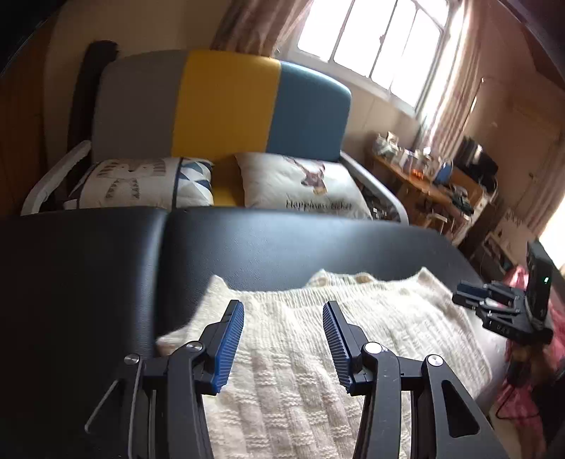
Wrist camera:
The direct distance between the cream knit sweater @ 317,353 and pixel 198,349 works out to 17.2 centimeters.
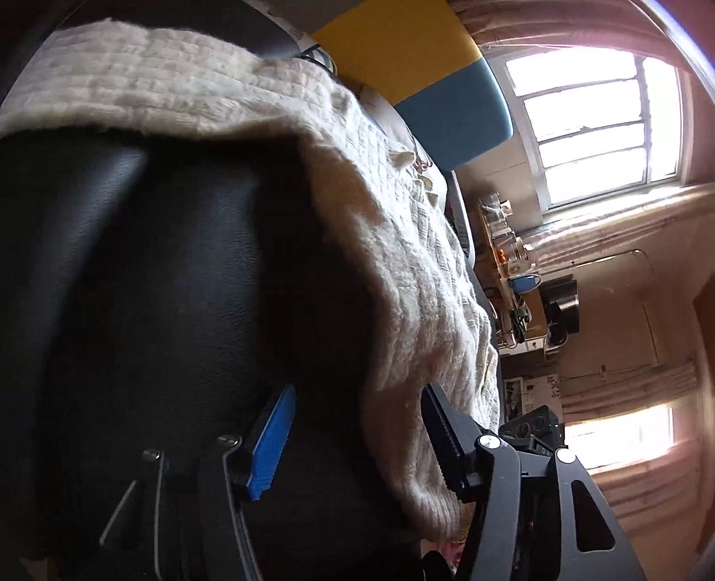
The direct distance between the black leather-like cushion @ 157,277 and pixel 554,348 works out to 288.1 centimeters.
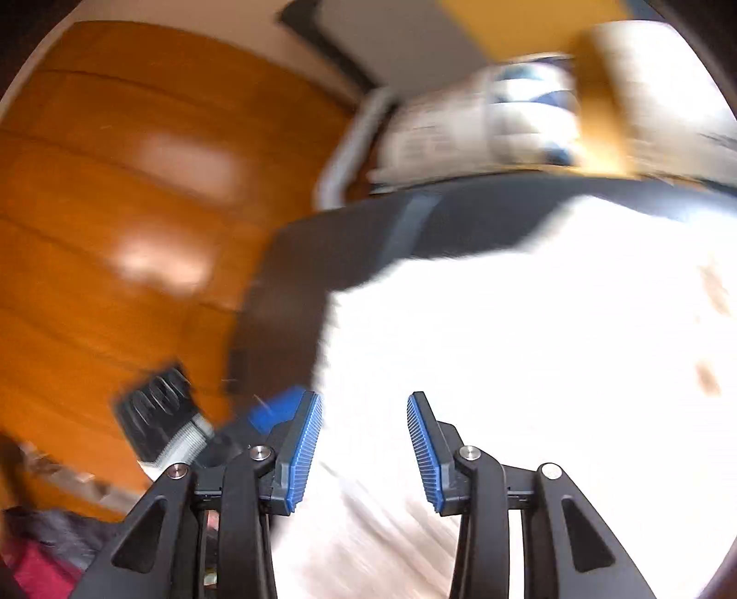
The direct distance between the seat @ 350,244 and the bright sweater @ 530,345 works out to 26.7 centimeters.
